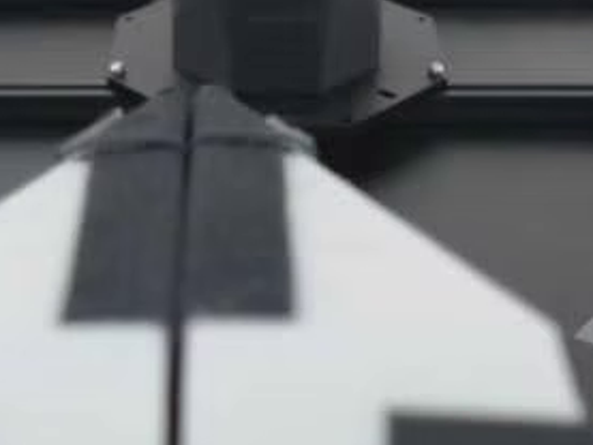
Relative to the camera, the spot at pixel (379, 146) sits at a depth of 790mm.
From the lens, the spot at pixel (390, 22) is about 801mm away.
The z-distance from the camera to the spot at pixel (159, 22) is 808mm.
